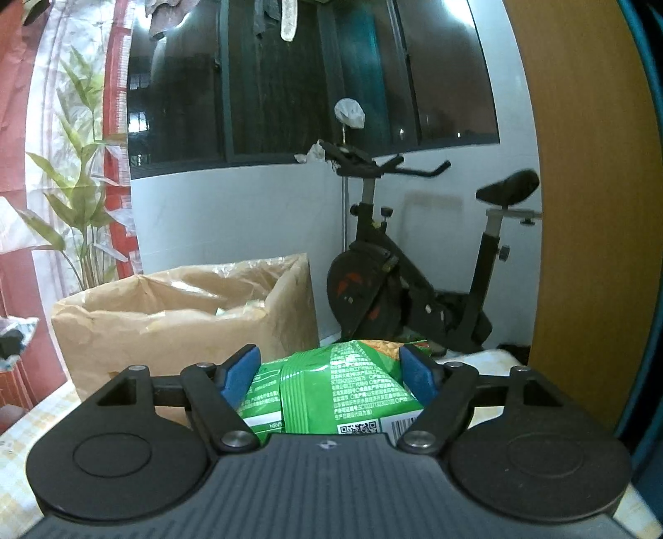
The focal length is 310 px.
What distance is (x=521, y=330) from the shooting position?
109.3 cm

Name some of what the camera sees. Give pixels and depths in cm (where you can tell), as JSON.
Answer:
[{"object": "exercise bike", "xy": [410, 268], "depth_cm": 120.8}, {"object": "green cracker bag", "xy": [331, 390]}, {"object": "wooden panel", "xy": [580, 207], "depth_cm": 42.7}, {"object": "box", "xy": [182, 319], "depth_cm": 21.1}]

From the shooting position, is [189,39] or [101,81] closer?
[101,81]

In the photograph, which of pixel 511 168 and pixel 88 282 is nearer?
pixel 88 282

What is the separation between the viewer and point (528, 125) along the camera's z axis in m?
0.908

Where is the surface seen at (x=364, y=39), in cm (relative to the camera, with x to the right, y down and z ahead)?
(22.0, -147.2, 151.6)

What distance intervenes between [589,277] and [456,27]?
1.352 meters

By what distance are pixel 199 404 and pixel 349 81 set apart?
6.717 feet

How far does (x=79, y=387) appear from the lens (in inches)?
10.31

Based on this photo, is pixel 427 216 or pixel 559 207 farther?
pixel 427 216

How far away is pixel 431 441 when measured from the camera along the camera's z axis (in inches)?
2.16

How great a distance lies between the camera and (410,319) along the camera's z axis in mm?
1291

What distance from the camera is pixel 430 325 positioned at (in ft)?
3.807

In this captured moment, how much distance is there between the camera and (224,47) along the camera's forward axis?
1199 mm

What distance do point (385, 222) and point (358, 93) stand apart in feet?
3.227

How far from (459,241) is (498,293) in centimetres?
28.9

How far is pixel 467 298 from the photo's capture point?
1046 mm

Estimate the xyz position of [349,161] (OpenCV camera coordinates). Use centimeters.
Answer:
(8.3, -46.2, 120.9)
